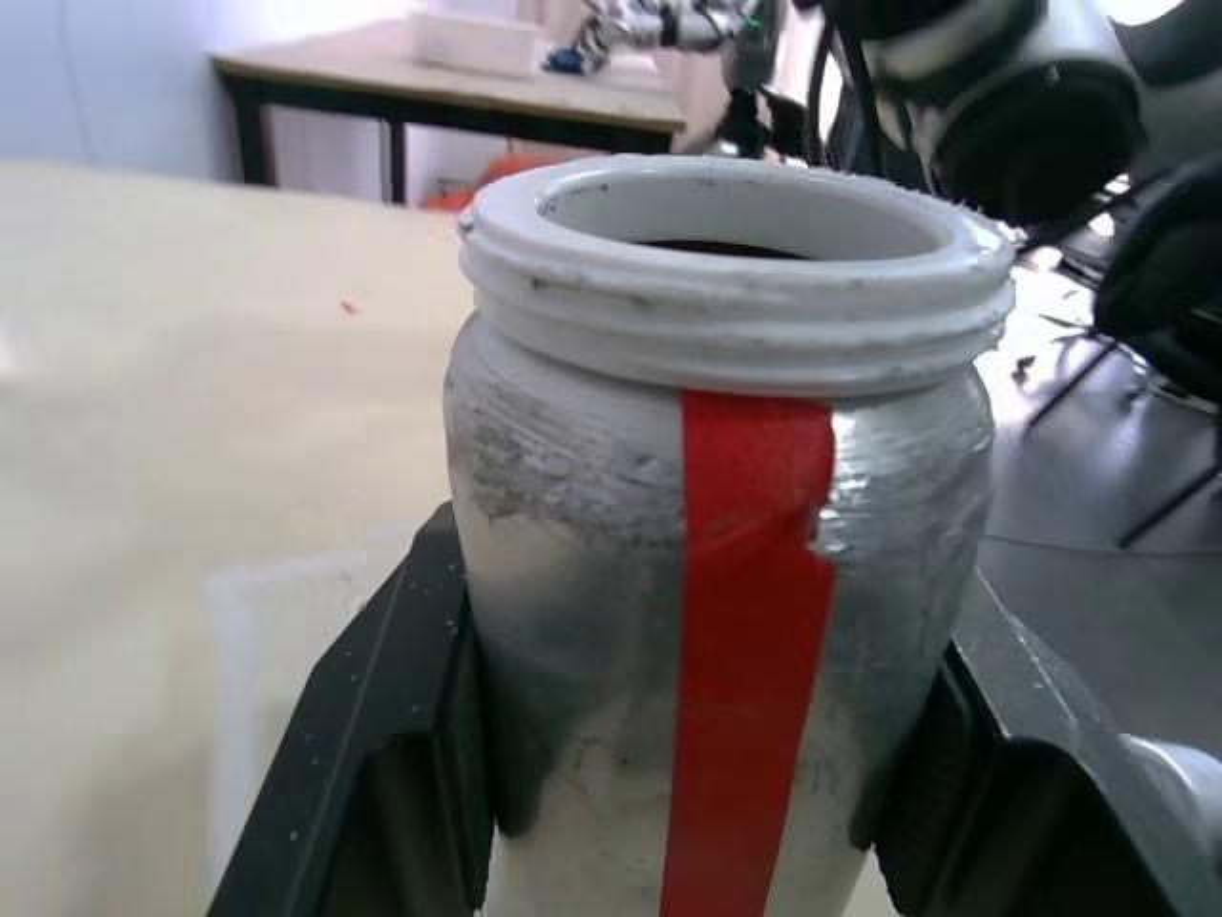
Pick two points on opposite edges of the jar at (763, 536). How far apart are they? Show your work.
Real size ~ 4.2 cm
Edges: (459, 536), (978, 536)
Apparent size = 978 - 459 = 519 px
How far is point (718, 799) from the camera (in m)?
0.062
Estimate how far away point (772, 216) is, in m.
0.072
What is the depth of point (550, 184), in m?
0.066
